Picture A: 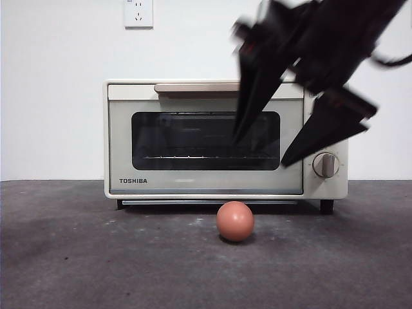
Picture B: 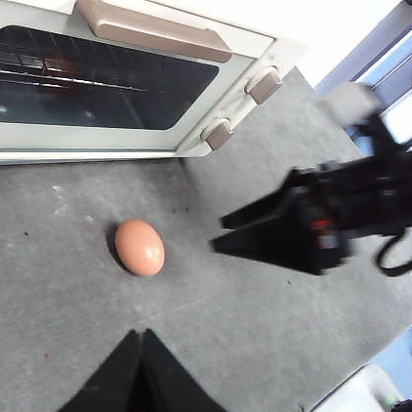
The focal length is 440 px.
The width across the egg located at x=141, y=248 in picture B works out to 49 millimeters.
